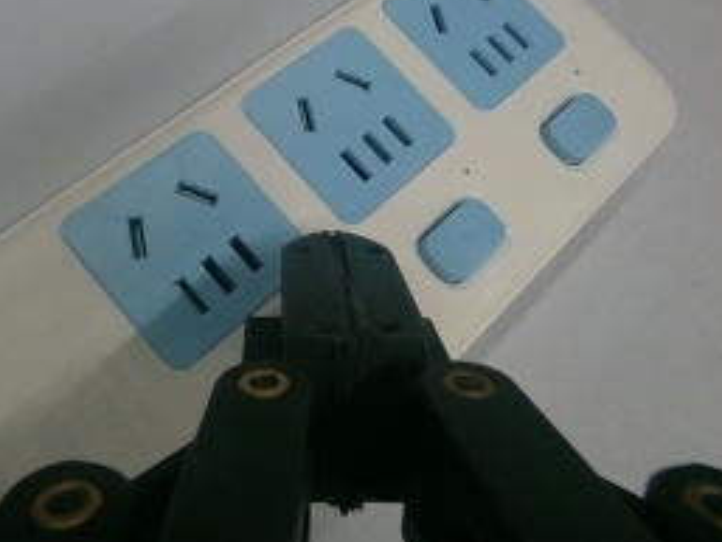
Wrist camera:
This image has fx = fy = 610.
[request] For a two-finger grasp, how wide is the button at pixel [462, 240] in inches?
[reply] 0.5 inches
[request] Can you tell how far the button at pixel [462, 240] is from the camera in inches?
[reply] 4.8 inches
